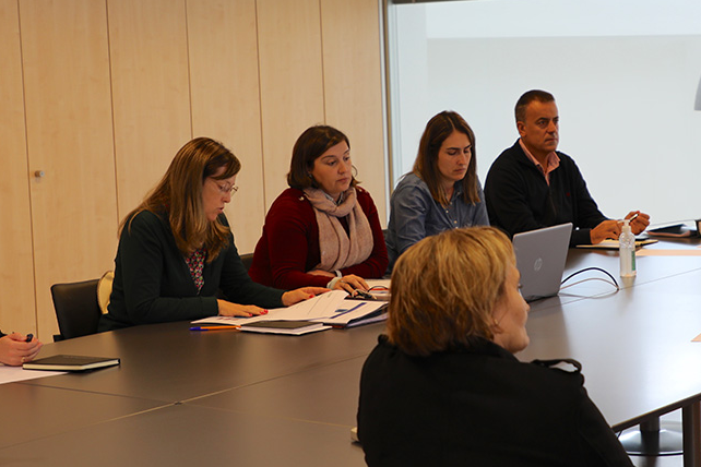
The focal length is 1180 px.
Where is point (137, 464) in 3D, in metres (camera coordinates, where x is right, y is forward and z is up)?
(-0.42, 2.42, -0.46)

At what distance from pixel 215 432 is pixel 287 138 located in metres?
5.26

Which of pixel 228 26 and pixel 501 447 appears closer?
pixel 501 447

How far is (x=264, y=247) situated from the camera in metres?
4.79

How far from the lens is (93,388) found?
3.10 meters

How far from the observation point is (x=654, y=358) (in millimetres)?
3108

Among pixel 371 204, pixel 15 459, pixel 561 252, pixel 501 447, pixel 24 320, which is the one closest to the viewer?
pixel 501 447

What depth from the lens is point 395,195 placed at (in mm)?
4744

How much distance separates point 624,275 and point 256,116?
145 inches

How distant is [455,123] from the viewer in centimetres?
469

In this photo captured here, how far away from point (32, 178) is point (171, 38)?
47.8 inches

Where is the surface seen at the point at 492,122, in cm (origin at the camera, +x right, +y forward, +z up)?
(99, 818, 77)

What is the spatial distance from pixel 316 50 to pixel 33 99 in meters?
2.00

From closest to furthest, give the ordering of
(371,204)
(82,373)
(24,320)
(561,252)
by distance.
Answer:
(82,373) < (561,252) < (371,204) < (24,320)

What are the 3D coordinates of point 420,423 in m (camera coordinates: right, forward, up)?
(0.12, 2.03, -0.33)

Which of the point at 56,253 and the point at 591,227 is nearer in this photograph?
the point at 591,227

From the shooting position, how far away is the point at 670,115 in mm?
7414

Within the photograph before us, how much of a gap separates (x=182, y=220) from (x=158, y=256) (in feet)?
0.48

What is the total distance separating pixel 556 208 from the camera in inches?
216

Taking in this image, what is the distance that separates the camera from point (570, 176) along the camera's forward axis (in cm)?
565

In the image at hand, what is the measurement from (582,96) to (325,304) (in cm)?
429

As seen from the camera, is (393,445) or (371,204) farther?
(371,204)

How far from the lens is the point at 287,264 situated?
15.1ft
